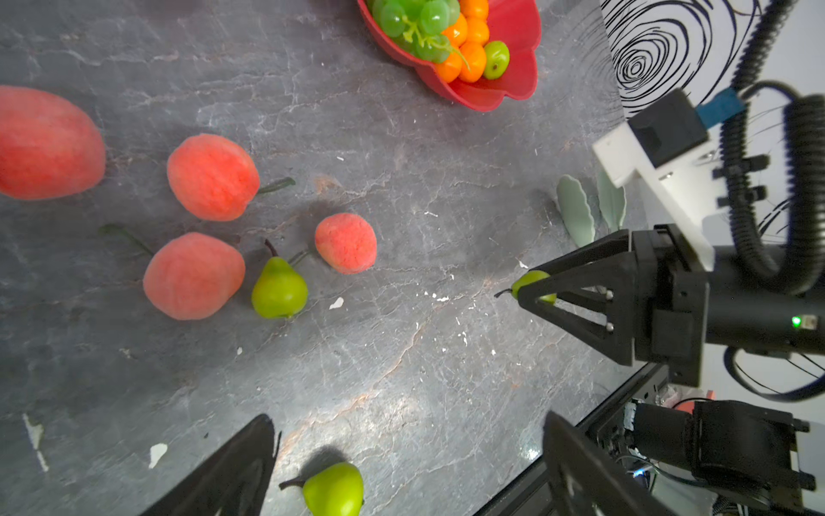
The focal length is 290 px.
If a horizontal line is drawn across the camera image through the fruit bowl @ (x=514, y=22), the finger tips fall below it.
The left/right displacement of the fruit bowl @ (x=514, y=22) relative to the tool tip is 12.3 cm right.
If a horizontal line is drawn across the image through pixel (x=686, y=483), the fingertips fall above it.
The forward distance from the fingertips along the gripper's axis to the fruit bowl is 34.0 cm.
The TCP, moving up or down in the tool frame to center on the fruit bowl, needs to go 16.7 cm up.
